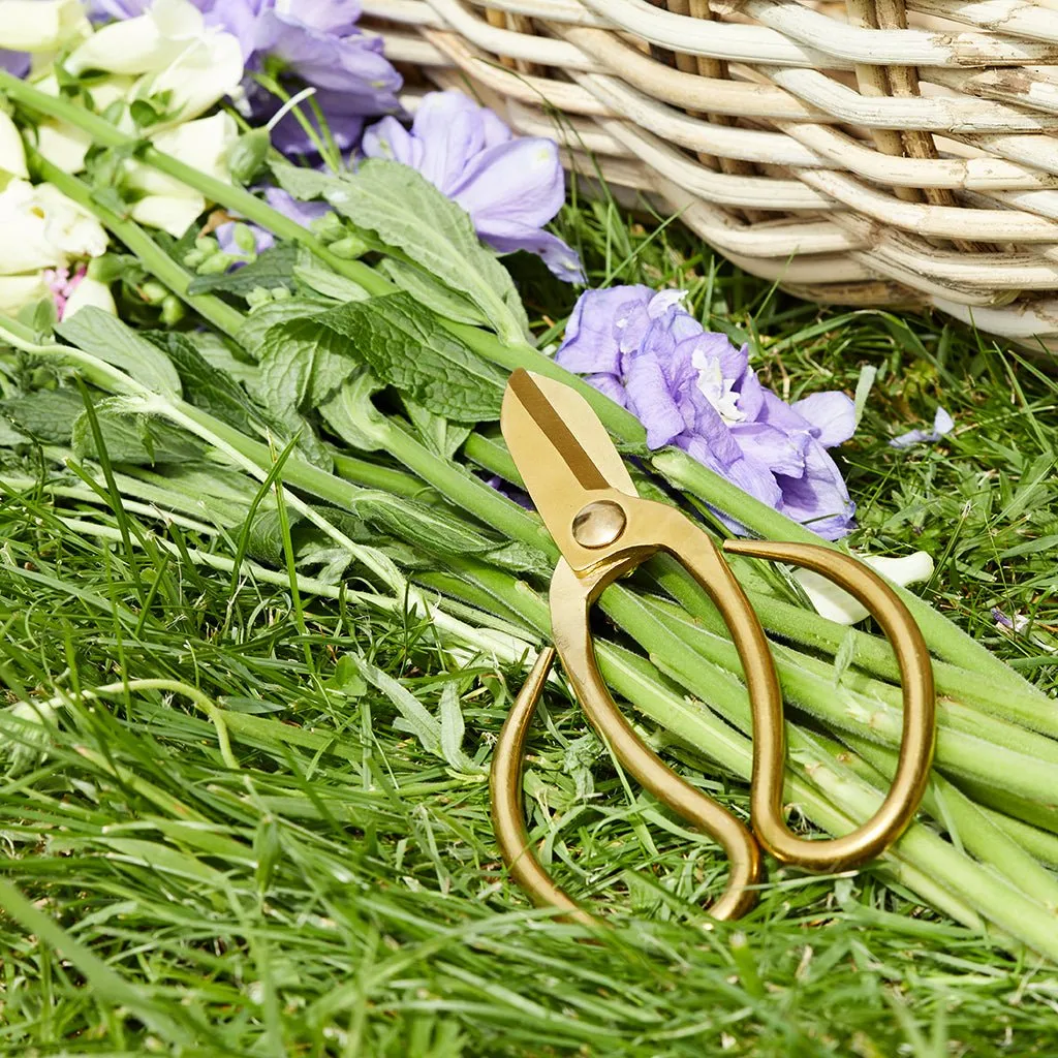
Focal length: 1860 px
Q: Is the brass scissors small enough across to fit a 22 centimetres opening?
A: Yes
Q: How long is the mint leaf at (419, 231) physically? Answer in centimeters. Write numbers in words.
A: Ten centimetres
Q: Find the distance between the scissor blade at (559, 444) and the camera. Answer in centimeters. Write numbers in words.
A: Fifty-four centimetres
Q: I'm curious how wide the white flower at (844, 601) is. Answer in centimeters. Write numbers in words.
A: Two centimetres
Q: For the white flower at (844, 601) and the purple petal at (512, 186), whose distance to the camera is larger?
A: The purple petal
